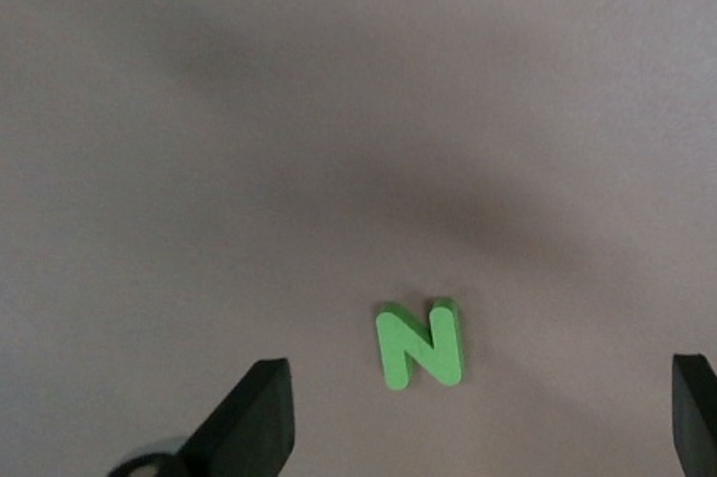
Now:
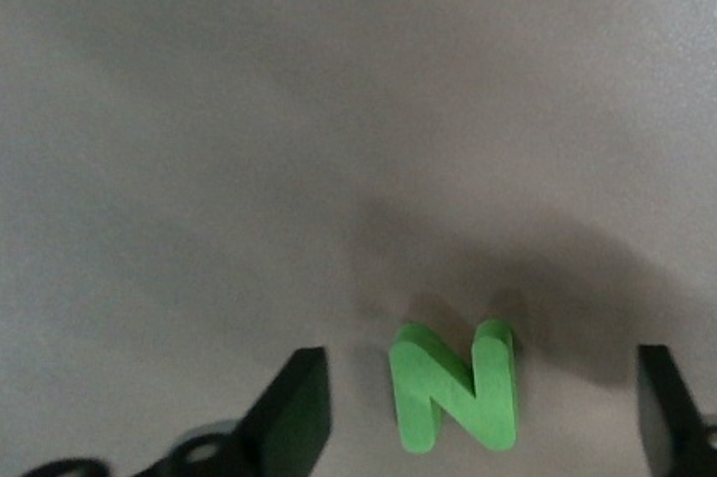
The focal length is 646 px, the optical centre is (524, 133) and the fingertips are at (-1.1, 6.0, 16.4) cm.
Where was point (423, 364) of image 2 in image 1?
[398, 328]
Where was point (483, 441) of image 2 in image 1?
[440, 379]
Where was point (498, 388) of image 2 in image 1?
[448, 342]
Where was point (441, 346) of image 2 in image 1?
[410, 315]
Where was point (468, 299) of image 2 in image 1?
[428, 280]
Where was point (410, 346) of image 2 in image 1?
[389, 315]
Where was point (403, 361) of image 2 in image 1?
[385, 326]
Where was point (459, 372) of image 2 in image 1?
[422, 332]
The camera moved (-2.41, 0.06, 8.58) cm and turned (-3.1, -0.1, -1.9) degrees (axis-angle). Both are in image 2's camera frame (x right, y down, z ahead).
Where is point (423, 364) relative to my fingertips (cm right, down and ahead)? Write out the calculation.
Match in image 1: (398, 328)
Lens distortion: small
Corrected for the turn = (398, 328) rotated by (3.1, 0.1, 1.9) degrees = (395, 286)
Parallax in y = 286 - 364 = -78 px
Pixels from centre = 286 - 133 = 153 px
Depth = (focal length * move down - pixels from centre * move ahead) / parallax = (646 * 0.06 - 153 * 8.58) / (-78) = (38.76 - 1312.74) / (-78) = -1273.98 / (-78) = 16.3 cm
Right of the camera = (x - centre x) * depth / focal length = (423 - 524) * 16.3 / 646 = -2.5 cm
Down from the camera = (y - centre y) * depth / focal length = (364 - 133) * 16.3 / 646 = 5.8 cm
Offset = (right, down, depth) - fingertips = (-2.5, 5.8, 16.3) - (-1.1, 6.0, 16.4) = (-1.4, -0.2, -0.1) cm
Would the fingertips close on that exact spot? yes
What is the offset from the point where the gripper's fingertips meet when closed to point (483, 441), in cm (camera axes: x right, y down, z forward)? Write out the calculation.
Match in image 1: (440, 379)
Lens distortion: small
Corrected for the turn = (440, 379) rotated by (3.1, 0.1, 1.9) degrees = (435, 337)
Parallax in y = 337 - 441 = -104 px
Pixels from centre = 337 - 133 = 204 px
Depth = (focal length * move down - pixels from centre * move ahead) / parallax = (646 * 0.06 - 204 * 8.58) / (-104) = (38.76 - 1750.32) / (-104) = -1711.56 / (-104) = 16.5 cm
Right of the camera = (x - centre x) * depth / focal length = (483 - 524) * 16.5 / 646 = -1.0 cm
Down from the camera = (y - centre y) * depth / focal length = (441 - 133) * 16.5 / 646 = 7.9 cm
Offset = (right, down, depth) - fingertips = (-1.0, 7.9, 16.5) - (-1.1, 6.0, 16.4) = (0.1, 1.9, 0.1) cm
Would the fingertips close on that exact spot? no
